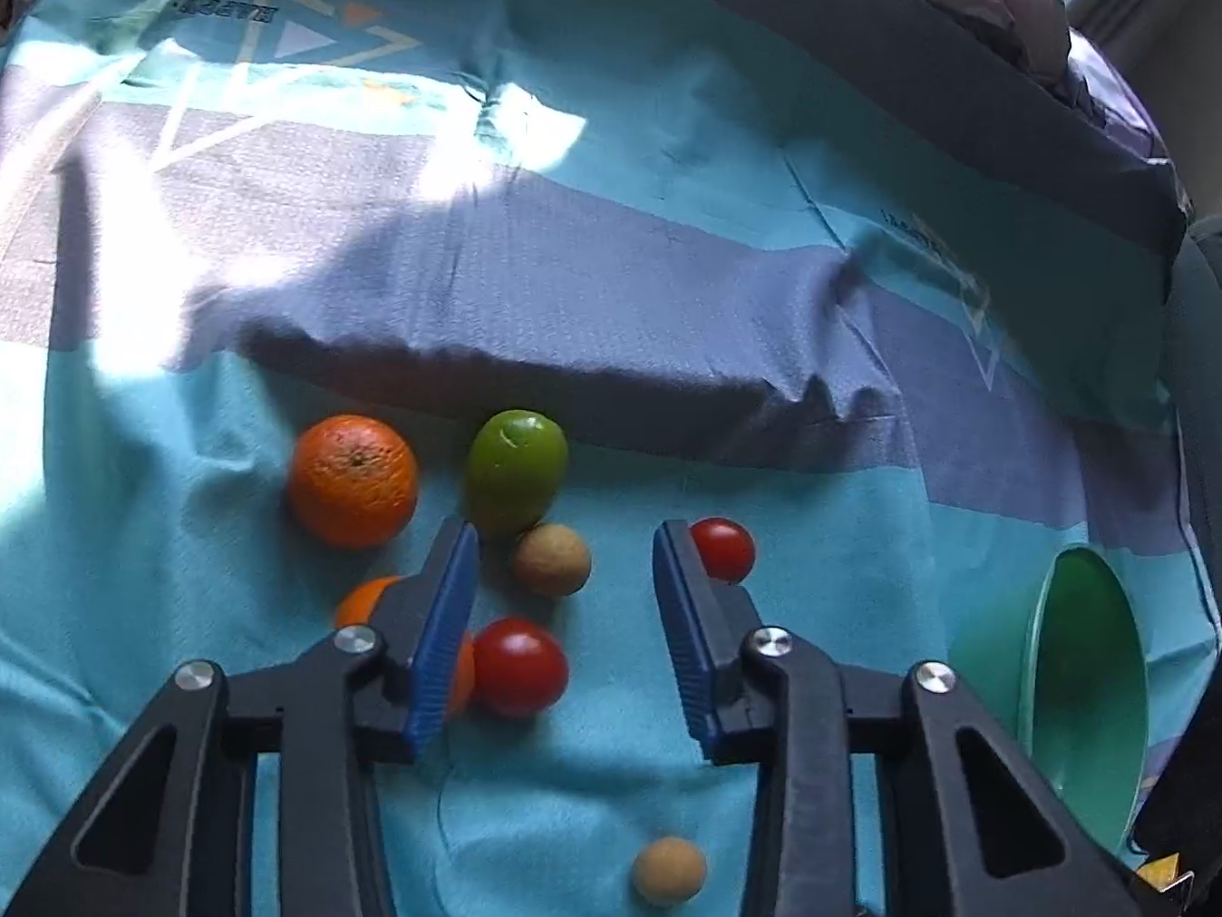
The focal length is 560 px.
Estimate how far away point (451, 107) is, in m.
0.29
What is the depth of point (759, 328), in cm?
25.7
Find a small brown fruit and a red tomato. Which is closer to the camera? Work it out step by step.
Small brown fruit: pixel (553, 560), depth ≈ 17.3 cm
Red tomato: pixel (521, 667), depth ≈ 14.9 cm
Comparison: 14.9 < 17.3
Closer: red tomato
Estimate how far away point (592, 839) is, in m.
0.14
